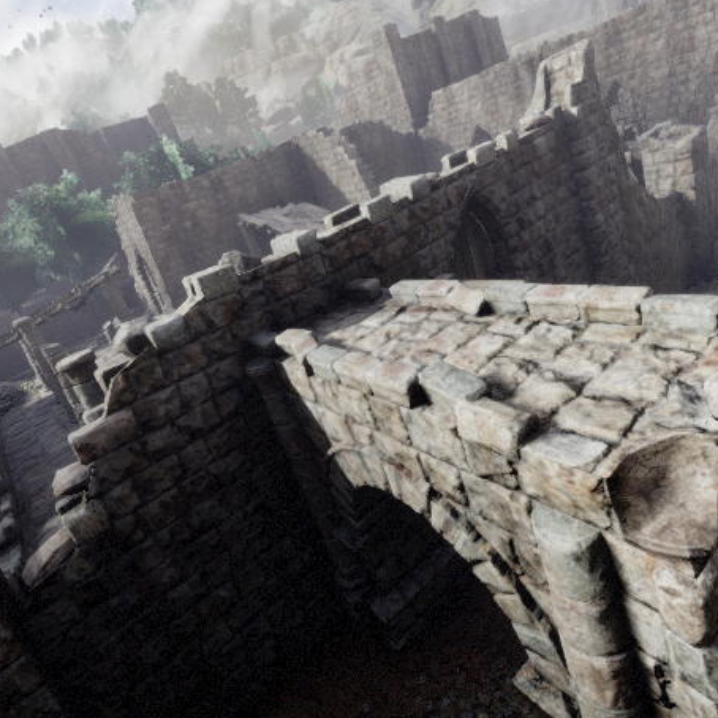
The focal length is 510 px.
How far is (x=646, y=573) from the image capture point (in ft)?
10.5

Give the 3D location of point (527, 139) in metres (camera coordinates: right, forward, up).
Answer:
(3.56, 10.40, 4.67)

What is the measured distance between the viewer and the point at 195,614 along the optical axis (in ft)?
23.4

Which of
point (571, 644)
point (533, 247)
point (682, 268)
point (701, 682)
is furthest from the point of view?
point (682, 268)

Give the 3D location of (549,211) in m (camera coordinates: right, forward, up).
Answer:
(4.29, 11.24, 3.37)

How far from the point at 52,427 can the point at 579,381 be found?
62.5 ft

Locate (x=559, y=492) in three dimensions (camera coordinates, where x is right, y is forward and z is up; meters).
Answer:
(1.31, 3.46, -0.86)

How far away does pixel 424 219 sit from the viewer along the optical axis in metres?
8.81

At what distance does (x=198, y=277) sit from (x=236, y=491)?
9.91 ft

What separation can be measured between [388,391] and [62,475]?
438 centimetres

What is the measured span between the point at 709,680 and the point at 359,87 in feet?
128

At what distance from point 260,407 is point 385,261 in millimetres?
3161

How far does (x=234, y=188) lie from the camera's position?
2684 centimetres

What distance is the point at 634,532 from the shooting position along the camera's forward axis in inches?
125

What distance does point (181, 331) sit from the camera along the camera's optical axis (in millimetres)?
6480

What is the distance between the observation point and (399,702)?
7365mm

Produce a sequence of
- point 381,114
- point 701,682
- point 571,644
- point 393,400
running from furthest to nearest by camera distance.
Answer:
point 381,114, point 393,400, point 571,644, point 701,682

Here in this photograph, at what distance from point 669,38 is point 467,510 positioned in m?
25.9

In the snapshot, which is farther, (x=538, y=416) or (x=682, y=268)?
(x=682, y=268)

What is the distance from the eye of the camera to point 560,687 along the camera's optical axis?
478cm

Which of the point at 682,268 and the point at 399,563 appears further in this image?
the point at 682,268

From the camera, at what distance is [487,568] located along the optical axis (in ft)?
15.5

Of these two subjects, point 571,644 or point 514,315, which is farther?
point 514,315
